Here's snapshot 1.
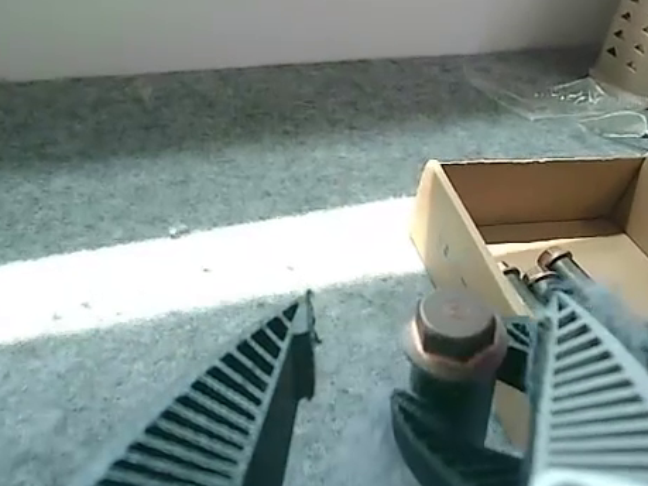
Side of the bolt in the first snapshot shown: right.
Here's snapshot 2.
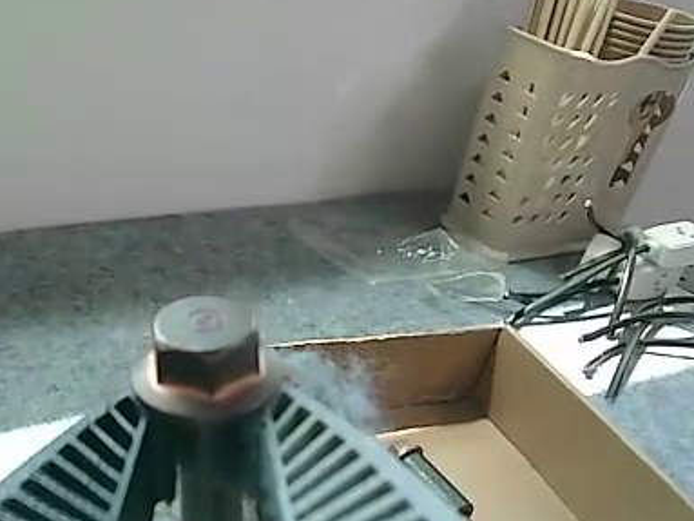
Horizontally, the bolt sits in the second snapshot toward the left.
